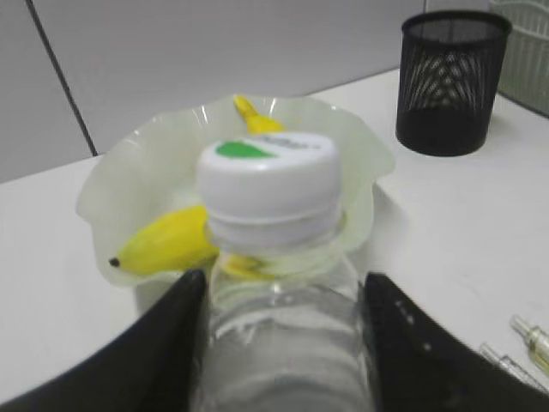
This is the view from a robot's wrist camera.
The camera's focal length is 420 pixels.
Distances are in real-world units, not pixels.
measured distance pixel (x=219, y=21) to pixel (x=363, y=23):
16.8 centimetres
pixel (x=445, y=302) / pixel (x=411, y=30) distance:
22.9 centimetres
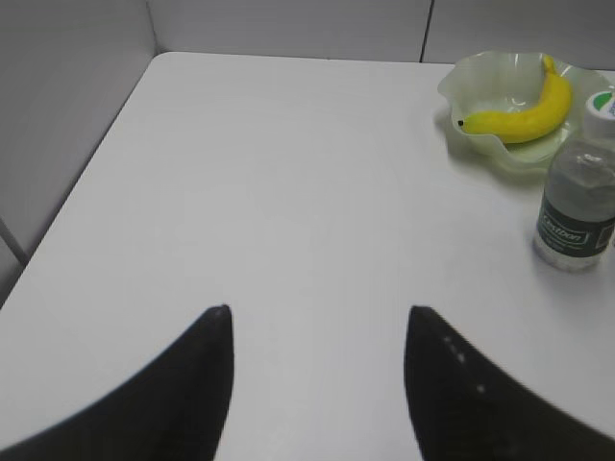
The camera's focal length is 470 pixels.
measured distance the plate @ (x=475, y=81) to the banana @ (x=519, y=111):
8.0 centimetres
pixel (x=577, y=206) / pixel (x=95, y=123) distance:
50.5 centimetres
